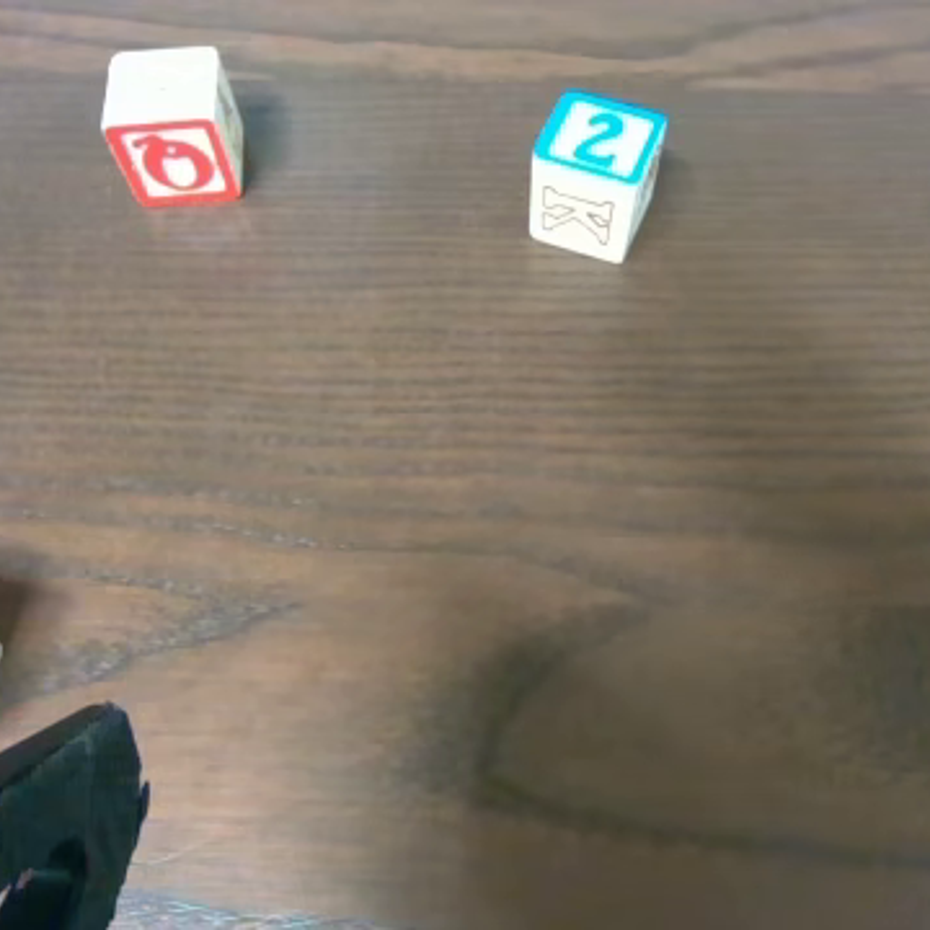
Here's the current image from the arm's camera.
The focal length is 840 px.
Q: which way in the cam pic up or down so the jaws face the red-edged block at [169, 104]
A: up
Q: How far past the fingertips, in the pointing direction, is the red-edged block at [169, 104]? Give it in cm. A rough figure will do.
A: approx. 17 centimetres
Q: Where's the red-edged block at [169, 104] relative to the claw, left or right?
A: left
